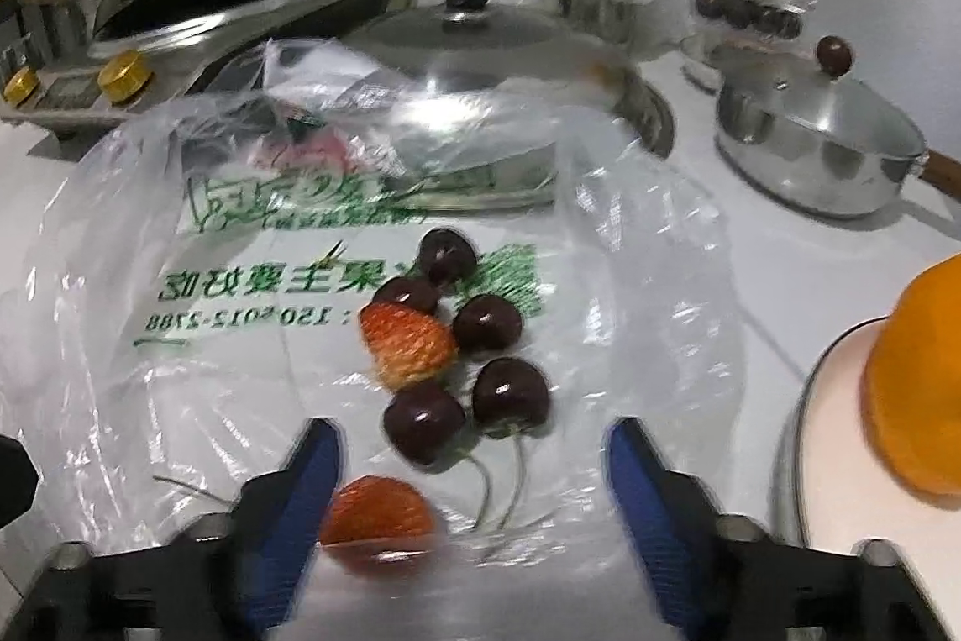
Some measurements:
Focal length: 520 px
<question>To keep a napkin apart from the steel saucepan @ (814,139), which side of the photo, right or left, should it be placed on?
[A] left
[B] right</question>
<answer>A</answer>
<question>If this image were projected onto a see-through screen, is the steel saucepan on the right or left for viewers on the projector's side?
[A] left
[B] right</question>
<answer>B</answer>
